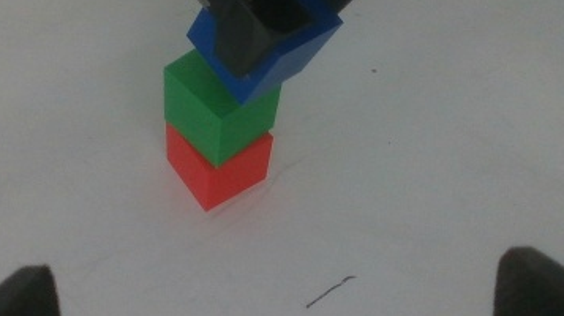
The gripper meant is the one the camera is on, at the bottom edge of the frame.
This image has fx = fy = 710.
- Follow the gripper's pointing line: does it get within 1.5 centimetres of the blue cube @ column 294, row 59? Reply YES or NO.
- NO.
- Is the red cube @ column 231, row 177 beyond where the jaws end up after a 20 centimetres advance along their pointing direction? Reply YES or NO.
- YES.
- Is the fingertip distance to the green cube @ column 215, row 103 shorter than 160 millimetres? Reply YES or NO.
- NO.
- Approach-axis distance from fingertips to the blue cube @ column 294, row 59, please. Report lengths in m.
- 0.255 metres.
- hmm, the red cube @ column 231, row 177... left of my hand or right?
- Left.
